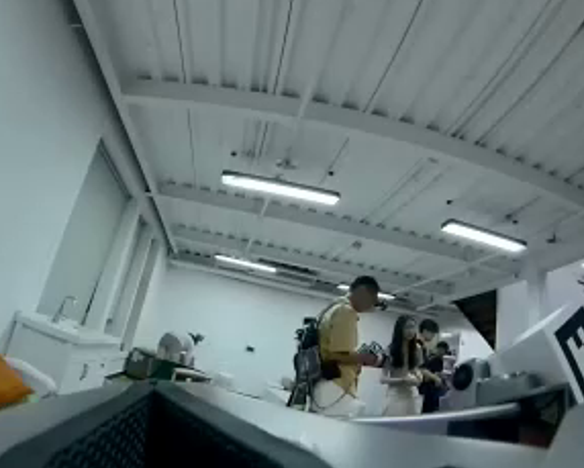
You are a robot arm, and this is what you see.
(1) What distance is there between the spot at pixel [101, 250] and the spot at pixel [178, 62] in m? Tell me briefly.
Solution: Somewhere around 2.32 meters.
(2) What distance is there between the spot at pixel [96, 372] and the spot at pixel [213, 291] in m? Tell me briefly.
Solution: Somewhere around 3.28 meters.
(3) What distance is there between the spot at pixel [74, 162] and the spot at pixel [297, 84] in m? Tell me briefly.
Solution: Somewhere around 1.78 meters.
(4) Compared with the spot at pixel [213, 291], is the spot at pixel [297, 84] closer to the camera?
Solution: yep
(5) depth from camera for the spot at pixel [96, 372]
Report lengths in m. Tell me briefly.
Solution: Around 1.93 meters.
